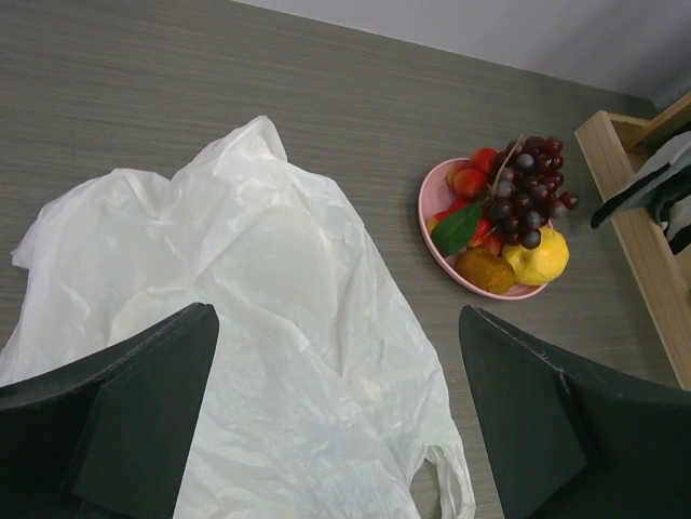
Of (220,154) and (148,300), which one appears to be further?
(148,300)

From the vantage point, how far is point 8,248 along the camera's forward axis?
1.192ft

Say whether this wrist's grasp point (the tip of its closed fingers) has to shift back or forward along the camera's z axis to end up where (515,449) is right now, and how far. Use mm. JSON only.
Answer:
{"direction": "back", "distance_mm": 46}

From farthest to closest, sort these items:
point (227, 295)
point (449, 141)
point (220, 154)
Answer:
1. point (449, 141)
2. point (227, 295)
3. point (220, 154)

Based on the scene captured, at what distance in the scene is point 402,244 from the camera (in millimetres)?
501

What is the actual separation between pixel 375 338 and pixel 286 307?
0.082 metres

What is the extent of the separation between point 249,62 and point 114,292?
374mm

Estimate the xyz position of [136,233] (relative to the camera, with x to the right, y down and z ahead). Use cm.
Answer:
(-15.2, -2.1, 30.6)

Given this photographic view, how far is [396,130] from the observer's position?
1.895 ft

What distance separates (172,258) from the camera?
294 millimetres

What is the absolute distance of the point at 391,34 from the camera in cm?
65.5

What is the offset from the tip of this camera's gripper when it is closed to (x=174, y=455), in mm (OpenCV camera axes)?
(-43, 34, -35)

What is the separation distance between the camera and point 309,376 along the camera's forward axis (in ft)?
1.106

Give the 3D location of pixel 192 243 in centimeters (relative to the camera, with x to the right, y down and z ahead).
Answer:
(-10.4, -1.2, 28.6)

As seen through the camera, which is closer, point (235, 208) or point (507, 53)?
point (235, 208)

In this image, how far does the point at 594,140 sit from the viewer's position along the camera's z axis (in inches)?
26.68

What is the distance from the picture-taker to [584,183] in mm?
665

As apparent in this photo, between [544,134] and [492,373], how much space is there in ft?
2.213

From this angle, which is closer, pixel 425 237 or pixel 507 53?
pixel 425 237

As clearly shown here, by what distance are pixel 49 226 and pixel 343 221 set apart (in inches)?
7.97

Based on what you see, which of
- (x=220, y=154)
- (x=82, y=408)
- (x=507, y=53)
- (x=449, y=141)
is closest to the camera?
(x=82, y=408)

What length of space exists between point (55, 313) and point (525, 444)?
0.278m

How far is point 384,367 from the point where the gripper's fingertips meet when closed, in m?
0.236

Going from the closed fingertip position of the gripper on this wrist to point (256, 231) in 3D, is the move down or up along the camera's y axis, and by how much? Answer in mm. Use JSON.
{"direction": "up", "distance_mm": 39}

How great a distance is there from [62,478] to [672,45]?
0.993 m

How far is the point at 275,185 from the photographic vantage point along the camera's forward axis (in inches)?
11.16

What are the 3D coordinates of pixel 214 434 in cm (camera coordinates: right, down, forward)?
(-9.8, 12.7, 31.1)
